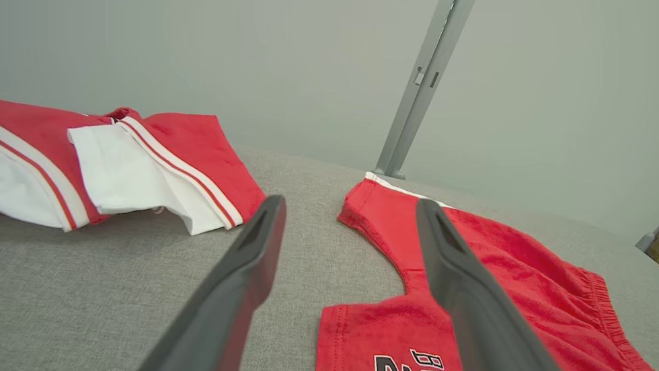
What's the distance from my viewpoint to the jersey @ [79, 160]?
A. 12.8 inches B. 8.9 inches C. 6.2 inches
B
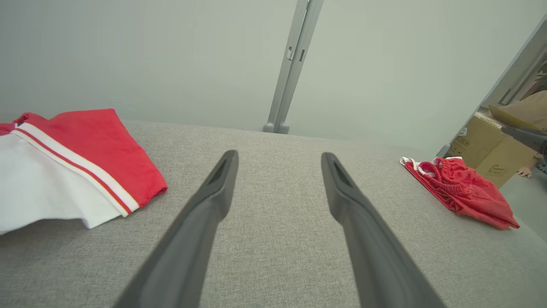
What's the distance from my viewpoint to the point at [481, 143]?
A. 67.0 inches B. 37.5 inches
B
